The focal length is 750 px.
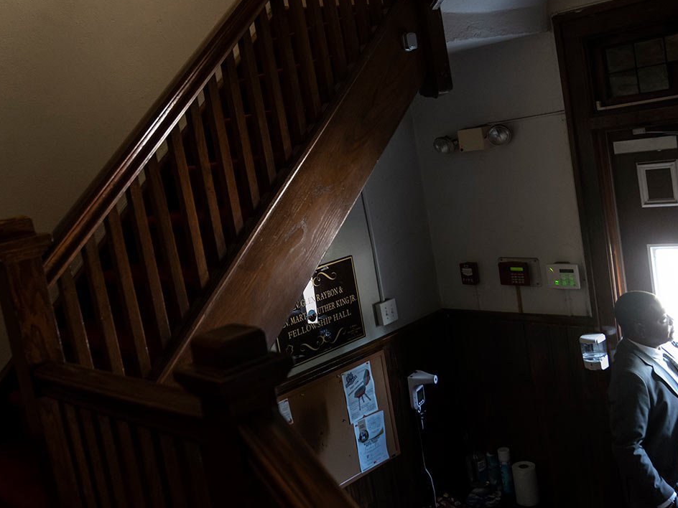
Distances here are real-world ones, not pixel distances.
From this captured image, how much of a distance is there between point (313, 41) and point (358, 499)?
9.08ft

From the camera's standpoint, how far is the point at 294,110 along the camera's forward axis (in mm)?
2756

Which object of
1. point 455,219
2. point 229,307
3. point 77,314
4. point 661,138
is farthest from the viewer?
point 455,219

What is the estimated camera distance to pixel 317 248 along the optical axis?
2.78 m

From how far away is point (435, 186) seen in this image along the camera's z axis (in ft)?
16.5

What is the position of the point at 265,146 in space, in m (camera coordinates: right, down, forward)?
(-0.26, -0.38, 2.60)

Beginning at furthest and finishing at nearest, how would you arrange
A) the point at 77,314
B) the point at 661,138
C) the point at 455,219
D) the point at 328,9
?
the point at 455,219
the point at 661,138
the point at 328,9
the point at 77,314

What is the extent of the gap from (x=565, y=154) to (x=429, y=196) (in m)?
1.02

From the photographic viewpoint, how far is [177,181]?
2.30 meters

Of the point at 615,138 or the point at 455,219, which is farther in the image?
the point at 455,219

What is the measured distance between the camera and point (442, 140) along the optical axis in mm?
4783

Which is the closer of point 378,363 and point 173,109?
point 173,109

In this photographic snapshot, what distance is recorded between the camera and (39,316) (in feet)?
6.32

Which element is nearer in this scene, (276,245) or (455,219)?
(276,245)

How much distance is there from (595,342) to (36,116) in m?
3.11

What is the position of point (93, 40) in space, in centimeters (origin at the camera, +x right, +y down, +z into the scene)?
(-113, -98, 335)

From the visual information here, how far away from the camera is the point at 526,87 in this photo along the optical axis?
440 centimetres

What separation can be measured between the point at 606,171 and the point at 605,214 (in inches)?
9.4

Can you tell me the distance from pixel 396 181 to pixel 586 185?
1185 millimetres

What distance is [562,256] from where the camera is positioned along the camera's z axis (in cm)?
449

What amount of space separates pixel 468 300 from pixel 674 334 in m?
1.27

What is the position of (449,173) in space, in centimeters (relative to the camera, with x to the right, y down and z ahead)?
(71, -53, 492)

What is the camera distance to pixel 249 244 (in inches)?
97.7
